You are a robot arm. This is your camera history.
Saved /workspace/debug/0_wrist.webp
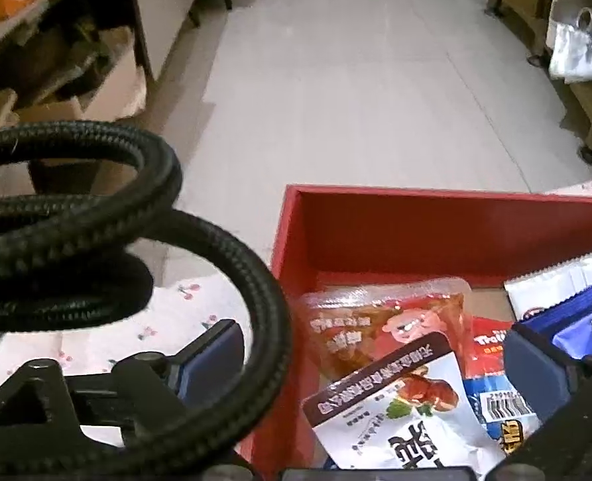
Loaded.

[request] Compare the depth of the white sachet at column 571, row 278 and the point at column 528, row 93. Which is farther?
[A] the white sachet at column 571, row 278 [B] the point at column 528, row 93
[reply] B
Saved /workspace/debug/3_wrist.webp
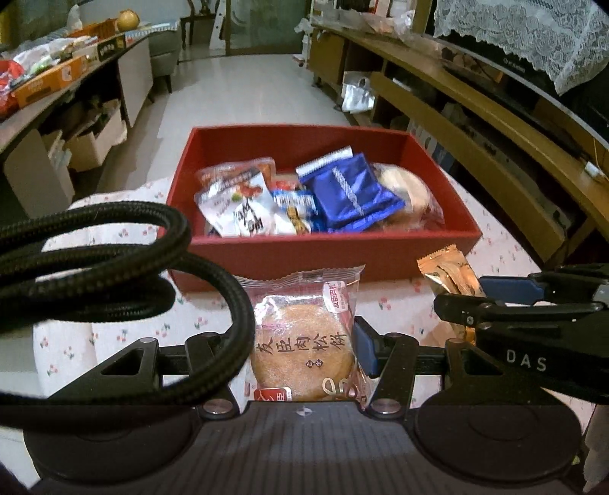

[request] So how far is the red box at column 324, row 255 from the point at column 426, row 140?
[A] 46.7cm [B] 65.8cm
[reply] B
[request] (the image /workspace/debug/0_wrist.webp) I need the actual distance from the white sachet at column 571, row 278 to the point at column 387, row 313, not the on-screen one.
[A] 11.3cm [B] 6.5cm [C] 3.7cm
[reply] A
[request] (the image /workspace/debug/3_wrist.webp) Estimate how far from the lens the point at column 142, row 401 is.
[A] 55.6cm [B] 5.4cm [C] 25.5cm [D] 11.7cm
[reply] B
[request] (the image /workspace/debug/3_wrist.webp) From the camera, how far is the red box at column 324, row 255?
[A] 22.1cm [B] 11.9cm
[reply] A
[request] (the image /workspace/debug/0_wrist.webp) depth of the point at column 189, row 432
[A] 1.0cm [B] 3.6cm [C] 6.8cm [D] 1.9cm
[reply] C
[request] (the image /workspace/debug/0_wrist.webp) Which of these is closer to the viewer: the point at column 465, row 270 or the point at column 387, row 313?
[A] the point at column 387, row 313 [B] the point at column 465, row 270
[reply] A
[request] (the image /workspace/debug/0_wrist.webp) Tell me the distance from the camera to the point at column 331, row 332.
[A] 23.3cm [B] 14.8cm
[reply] A
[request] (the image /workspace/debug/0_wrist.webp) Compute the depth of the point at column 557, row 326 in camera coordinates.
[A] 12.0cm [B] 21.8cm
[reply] B
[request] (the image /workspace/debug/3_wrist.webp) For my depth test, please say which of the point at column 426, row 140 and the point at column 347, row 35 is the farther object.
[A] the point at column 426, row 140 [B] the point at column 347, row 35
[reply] B
